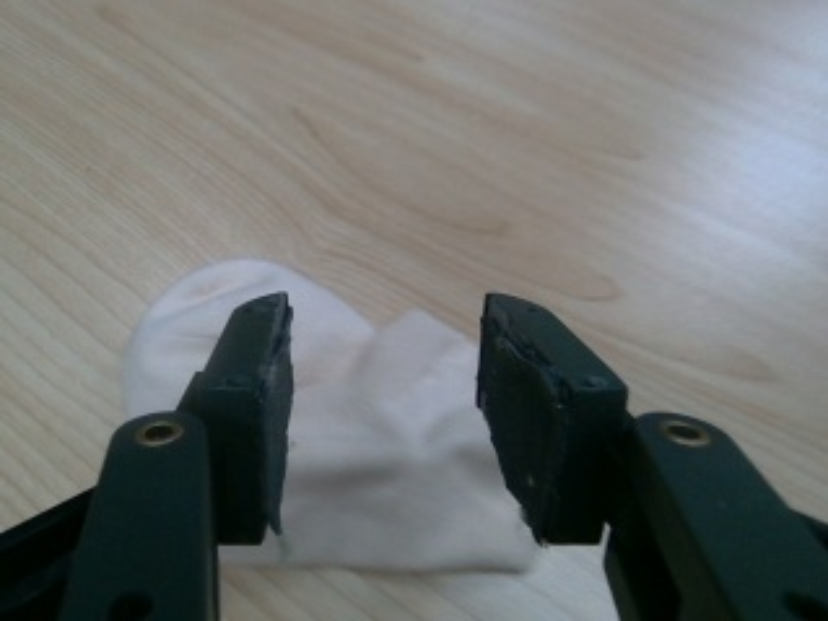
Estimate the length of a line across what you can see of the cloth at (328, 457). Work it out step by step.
Actual size ≈ 8.0 cm
Endpoints: (324, 564), (336, 296)
Size in pixels = √((336 - 324)² + (564 - 296)²) = 268 px
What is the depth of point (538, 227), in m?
0.198
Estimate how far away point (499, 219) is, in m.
0.200
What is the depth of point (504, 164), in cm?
21.3
